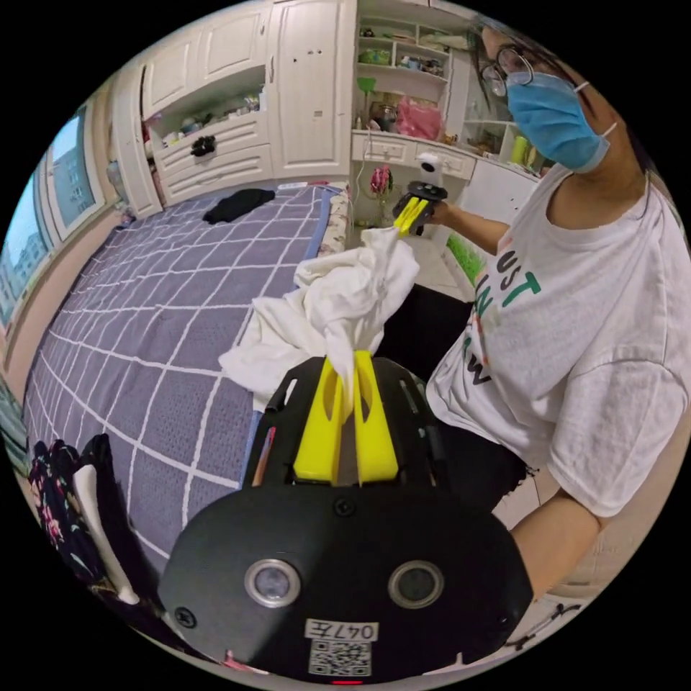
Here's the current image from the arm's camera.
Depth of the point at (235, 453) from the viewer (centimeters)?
33.3 centimeters
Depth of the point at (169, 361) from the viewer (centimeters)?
44.4 centimeters
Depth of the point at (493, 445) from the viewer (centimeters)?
32.8 centimeters
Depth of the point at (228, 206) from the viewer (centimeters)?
106.1 centimeters
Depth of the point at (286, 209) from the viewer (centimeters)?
103.7 centimeters
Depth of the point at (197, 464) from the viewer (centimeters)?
30.7 centimeters
